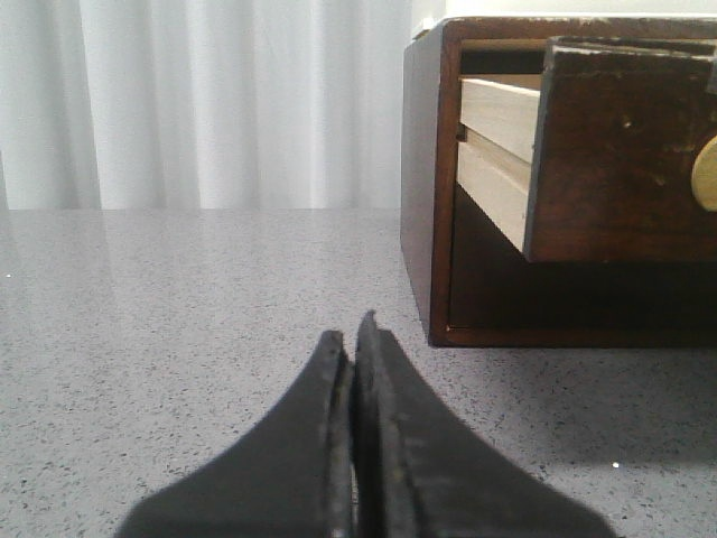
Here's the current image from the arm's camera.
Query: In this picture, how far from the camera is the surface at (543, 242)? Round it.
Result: 20 centimeters.
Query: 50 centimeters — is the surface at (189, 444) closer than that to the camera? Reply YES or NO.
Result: YES.
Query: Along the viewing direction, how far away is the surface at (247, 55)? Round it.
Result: 73 centimeters.
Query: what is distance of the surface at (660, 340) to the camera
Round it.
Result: 37 centimeters.
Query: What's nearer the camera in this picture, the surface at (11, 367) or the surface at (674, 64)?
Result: The surface at (674, 64).
